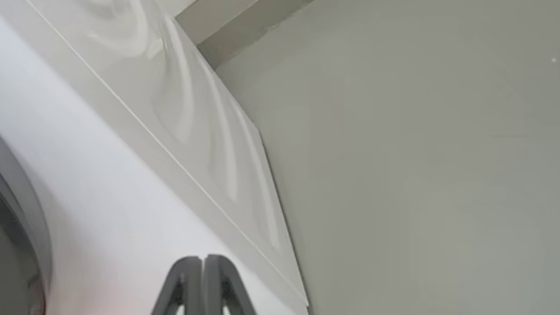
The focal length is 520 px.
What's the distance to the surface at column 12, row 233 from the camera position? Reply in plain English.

The camera is 358 millimeters from the surface at column 12, row 233.

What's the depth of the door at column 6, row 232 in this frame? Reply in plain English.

Maybe 355 millimeters.

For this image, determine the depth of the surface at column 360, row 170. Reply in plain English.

About 723 millimeters.

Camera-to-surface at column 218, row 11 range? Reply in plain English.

It's about 1147 millimeters away.

